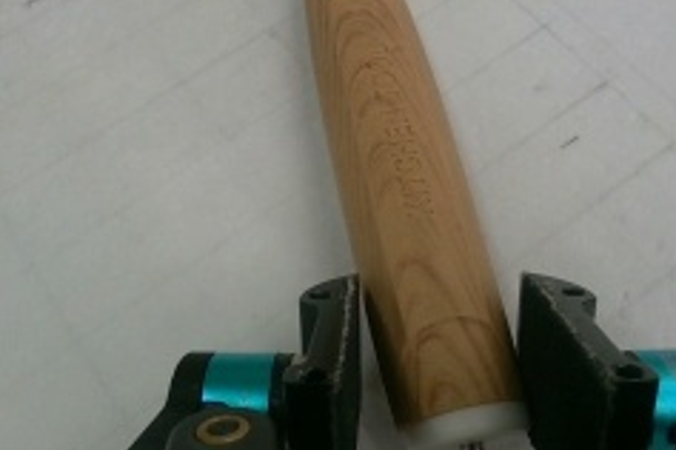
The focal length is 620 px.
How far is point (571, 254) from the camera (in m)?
0.12
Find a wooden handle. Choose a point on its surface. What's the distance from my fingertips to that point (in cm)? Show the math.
Where the fingertips would meet: at (424, 351), depth ≈ 11.2 cm
Wooden handle: at (437, 317), depth ≈ 9.6 cm
Ahead = object depth - fingertip depth = 9.6 - 11.2 = -1.6 cm
Right of the fingertips ≈ 0.1 cm
Down from the fingertips ≈ -0.6 cm
Total distance = √(ahead² + right² + down²) = √((-1.6)² + 0.1² + (-0.6)²) = 1.7 cm
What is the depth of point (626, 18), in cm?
13.5
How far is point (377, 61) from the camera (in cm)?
12.2
